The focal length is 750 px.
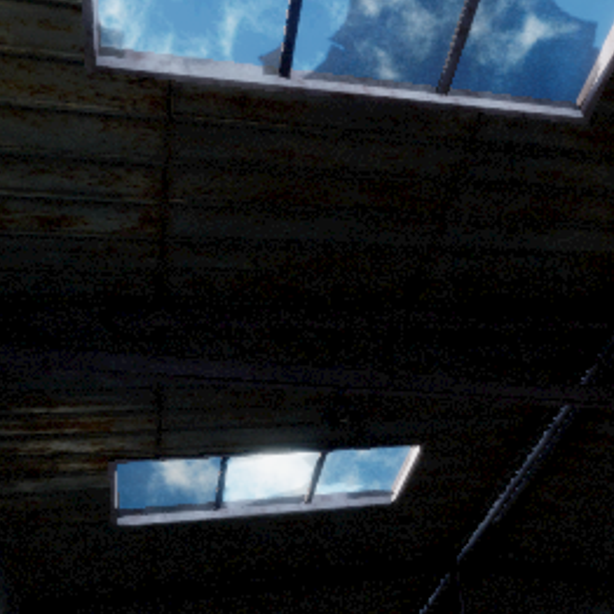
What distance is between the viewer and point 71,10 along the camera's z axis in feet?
18.9

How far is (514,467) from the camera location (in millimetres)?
12548

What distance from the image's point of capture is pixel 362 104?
6.58 metres

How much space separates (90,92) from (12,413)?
4744 mm

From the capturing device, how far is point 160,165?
6.94 m

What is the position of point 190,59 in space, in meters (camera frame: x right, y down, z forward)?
(-0.90, -2.06, 6.34)

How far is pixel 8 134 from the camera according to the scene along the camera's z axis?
21.6 ft

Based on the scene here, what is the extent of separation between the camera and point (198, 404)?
993 centimetres

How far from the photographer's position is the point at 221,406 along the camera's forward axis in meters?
10.0

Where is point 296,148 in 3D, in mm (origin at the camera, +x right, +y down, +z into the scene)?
(-41, -1463, 6910)

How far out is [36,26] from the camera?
586cm

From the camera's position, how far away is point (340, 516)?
13083mm

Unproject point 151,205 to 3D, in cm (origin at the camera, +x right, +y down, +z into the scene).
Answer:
(-137, -97, 729)
